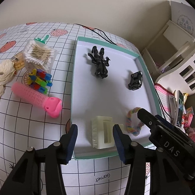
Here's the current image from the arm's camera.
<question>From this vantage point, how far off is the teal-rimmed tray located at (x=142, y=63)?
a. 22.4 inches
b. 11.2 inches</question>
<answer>b.</answer>
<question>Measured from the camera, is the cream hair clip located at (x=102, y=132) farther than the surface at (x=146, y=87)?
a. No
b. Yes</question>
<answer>a.</answer>
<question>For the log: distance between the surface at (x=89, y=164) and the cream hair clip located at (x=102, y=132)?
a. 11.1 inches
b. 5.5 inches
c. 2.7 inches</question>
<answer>c.</answer>
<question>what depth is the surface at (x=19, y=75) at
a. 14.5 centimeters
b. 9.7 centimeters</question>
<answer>a.</answer>
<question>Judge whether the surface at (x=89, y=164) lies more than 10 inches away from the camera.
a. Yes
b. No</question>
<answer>b.</answer>
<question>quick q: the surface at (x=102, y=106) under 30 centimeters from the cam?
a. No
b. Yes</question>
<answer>b.</answer>
